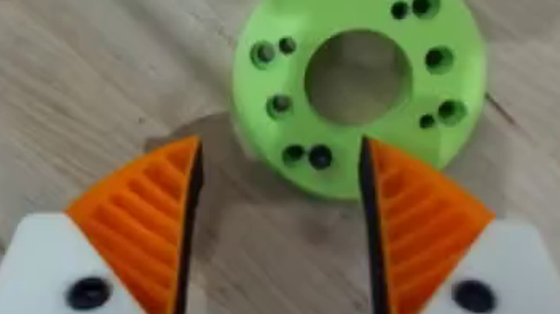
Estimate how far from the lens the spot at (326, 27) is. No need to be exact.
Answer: 21 centimeters.
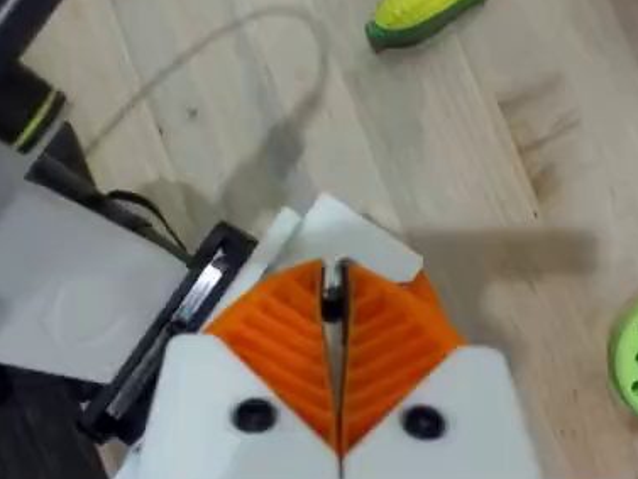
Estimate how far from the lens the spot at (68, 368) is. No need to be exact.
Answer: 22 centimeters.
